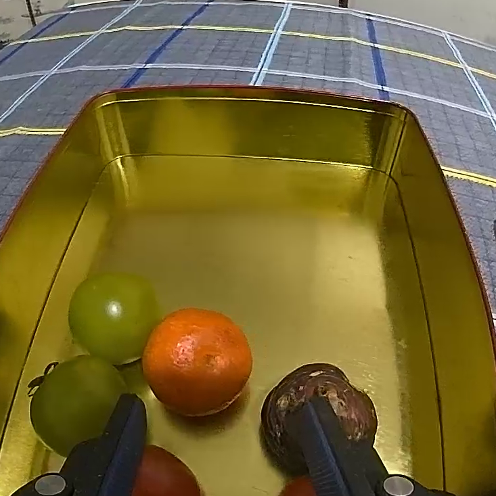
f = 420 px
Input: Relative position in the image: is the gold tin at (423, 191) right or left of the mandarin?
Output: right
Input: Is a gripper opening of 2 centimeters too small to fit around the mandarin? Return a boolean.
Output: true
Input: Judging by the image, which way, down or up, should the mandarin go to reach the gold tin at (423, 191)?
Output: up
